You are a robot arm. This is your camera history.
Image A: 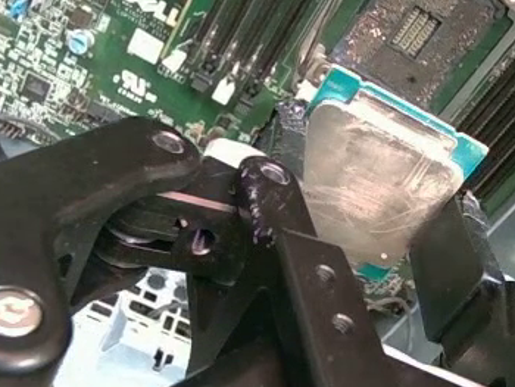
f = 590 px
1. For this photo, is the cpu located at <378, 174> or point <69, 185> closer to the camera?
point <69, 185>
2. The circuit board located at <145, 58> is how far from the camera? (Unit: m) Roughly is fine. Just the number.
0.27
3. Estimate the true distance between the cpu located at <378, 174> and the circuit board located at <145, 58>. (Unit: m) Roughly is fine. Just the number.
0.16
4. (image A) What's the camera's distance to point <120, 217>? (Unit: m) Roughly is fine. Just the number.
0.10
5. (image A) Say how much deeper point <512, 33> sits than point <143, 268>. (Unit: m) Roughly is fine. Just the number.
0.13
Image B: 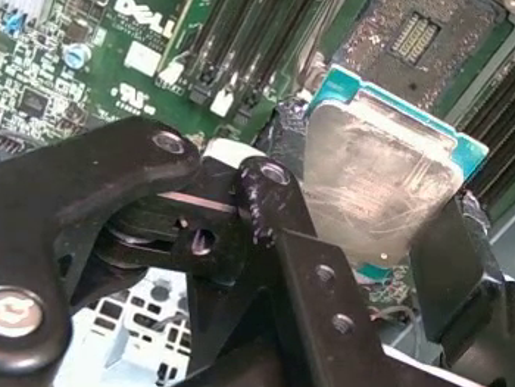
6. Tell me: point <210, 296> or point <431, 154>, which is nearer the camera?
point <210, 296>
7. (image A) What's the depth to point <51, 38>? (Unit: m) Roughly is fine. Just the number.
0.27
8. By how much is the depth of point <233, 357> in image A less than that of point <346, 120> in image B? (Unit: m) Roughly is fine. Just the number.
0.06
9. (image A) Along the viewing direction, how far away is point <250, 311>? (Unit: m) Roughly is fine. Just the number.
0.09
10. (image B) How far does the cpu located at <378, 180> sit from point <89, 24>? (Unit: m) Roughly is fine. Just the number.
0.17
